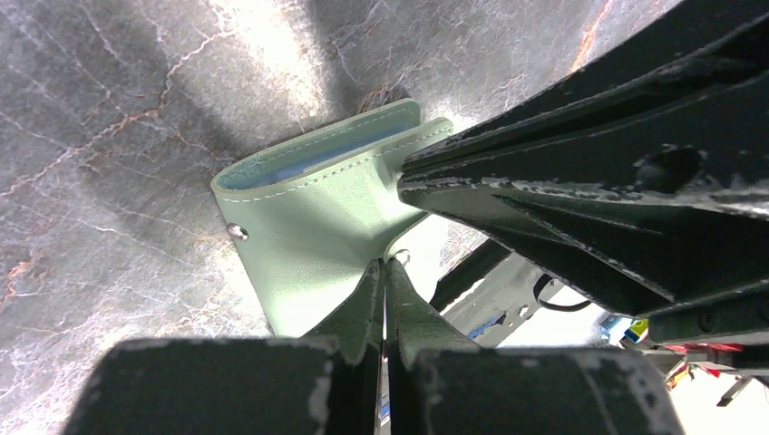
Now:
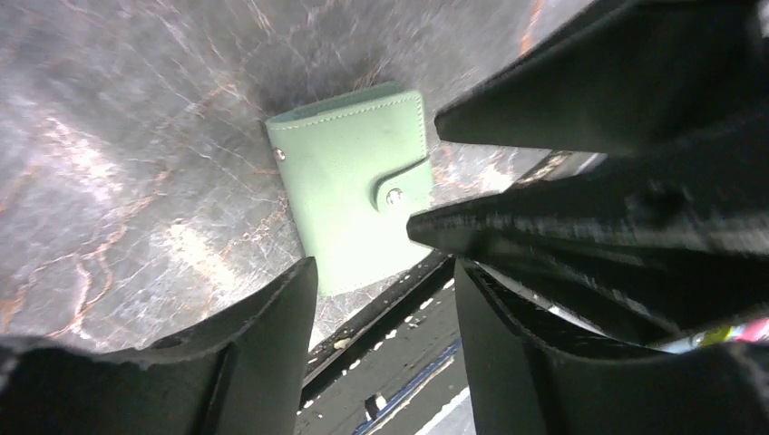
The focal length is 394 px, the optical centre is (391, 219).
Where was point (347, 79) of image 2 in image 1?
[352, 95]
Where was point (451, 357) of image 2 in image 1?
hidden
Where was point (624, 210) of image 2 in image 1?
on the gripper
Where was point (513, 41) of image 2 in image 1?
[577, 36]
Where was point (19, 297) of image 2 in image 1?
out of view
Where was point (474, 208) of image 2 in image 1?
moved
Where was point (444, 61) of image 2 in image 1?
[488, 65]
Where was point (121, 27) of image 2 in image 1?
out of view
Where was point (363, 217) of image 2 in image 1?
hidden
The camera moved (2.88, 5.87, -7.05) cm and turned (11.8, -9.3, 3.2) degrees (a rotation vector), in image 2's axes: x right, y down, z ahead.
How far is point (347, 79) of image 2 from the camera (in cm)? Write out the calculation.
Same point in image 1: (352, 95)
Lens distortion: small
With the camera's turn undone = (352, 95) rotated by (-11.8, 9.3, -3.2) degrees = (412, 181)
Disparity in y = 181 − 79 = 102 px
Pixels from centre = 181 − 219 = -38 px
Depth = (focal length × move down − pixels from centre × move ahead) / disparity = (394 × 5.87 − (-38) × (-7.05)) / 102 = (2312.78 − 267.9) / 102 = 2044.88 / 102 = 20.0 cm
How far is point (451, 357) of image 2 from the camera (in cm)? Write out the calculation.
Same point in image 1: hidden, so can't triangulate
Depth ≈ 31.9 cm
